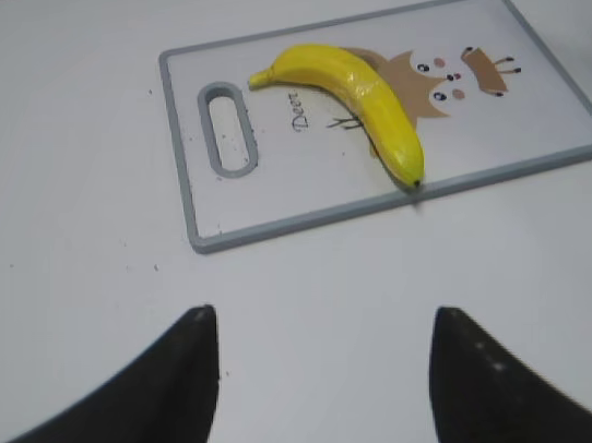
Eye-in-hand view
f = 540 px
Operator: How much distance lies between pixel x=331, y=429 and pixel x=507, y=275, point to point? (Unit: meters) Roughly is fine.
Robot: About 0.17 meters, straight-line.
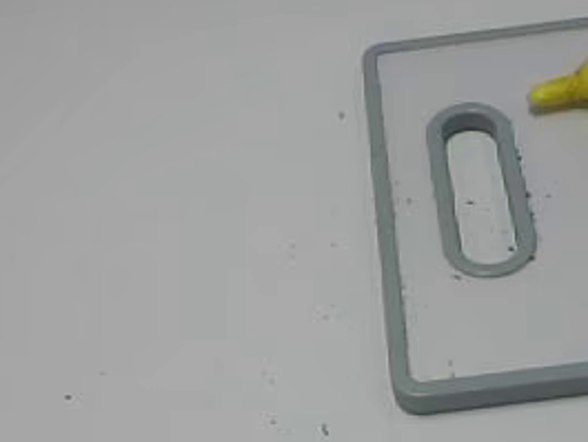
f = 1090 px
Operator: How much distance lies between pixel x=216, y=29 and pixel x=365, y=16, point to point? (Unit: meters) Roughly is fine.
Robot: About 0.08 meters, straight-line.
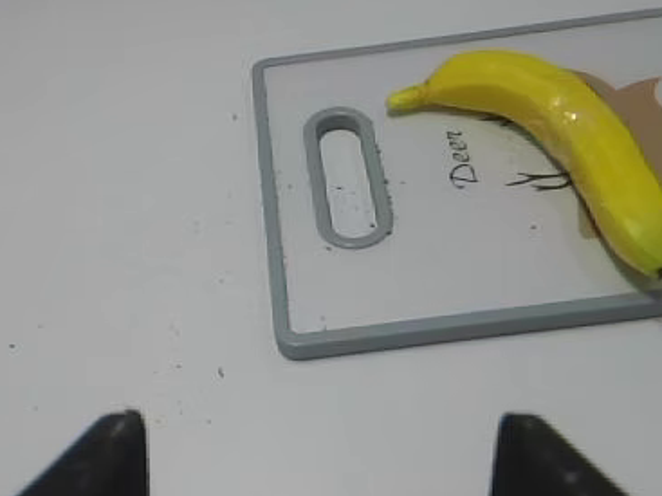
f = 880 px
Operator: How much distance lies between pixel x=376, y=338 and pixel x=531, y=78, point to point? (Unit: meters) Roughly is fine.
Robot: About 0.17 meters, straight-line.
